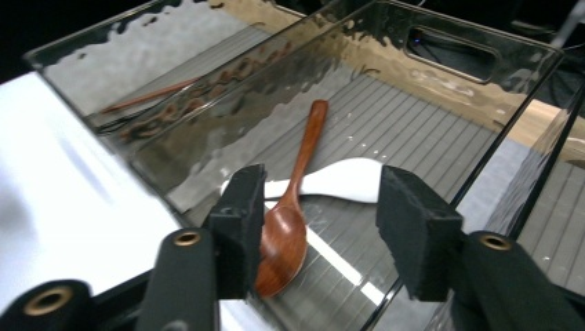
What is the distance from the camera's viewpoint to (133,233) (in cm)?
22.6

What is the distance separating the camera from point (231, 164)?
0.251 metres

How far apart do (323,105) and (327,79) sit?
0.027m

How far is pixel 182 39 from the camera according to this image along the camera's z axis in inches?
13.76

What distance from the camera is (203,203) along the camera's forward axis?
23.9 cm

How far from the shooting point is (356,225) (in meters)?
0.215

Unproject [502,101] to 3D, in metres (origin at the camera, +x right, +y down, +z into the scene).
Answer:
(0.179, -0.055, 0.253)

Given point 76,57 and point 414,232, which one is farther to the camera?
point 76,57

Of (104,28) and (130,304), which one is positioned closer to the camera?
(130,304)

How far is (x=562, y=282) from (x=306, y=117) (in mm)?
220

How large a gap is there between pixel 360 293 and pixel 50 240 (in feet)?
0.765

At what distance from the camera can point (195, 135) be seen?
20.7cm

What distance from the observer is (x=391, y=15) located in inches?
10.94

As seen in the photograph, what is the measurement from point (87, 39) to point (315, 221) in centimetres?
27.0

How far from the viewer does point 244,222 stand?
0.072m

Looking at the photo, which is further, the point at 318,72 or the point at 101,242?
the point at 318,72

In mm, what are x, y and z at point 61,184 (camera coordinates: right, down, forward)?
(-204, 16, 262)

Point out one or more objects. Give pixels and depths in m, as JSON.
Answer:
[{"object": "brown wooden spoon", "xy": [298, 181], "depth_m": 0.229}, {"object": "white spoon", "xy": [348, 179], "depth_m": 0.224}]
